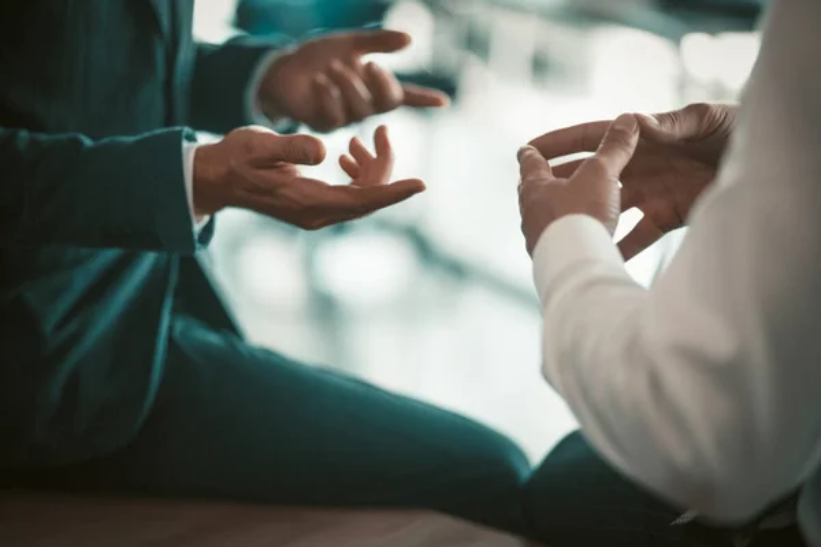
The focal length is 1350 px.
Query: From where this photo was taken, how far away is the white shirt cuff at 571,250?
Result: 1191 mm
